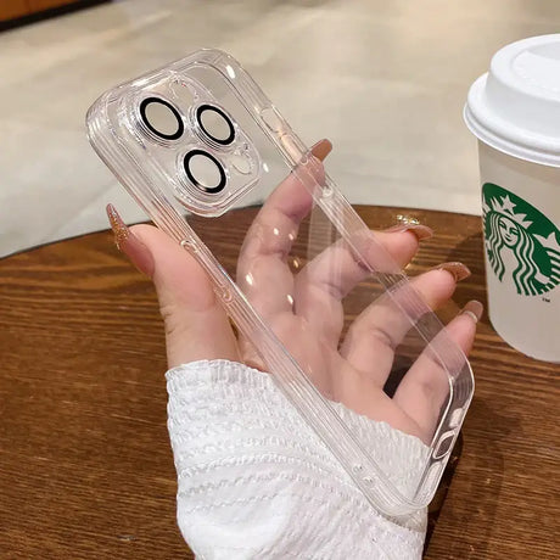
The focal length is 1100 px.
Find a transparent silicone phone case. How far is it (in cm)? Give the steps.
Location: (289, 266)
Opposite edges: (146, 76), (442, 470)
Apparent size = √((442 − 146)² + (470 − 76)²) = 493 px
Physical size ≈ 14.8 cm
Distance = focal length × physical size ÷ apparent size = 1100 × 14.8 ÷ 493 = 33.0 cm
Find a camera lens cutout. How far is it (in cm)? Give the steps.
Location: (162, 118)
Opposite edges: (143, 100), (180, 136)
Apparent size = √((180 − 143)² + (136 − 100)²) = 52 px
Physical size ≈ 1.5 cm
Distance = focal length × physical size ÷ apparent size = 1100 × 1.5 ÷ 52 = 31.7 cm
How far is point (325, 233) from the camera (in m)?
0.34
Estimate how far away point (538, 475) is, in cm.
32.0
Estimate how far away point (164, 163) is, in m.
0.31
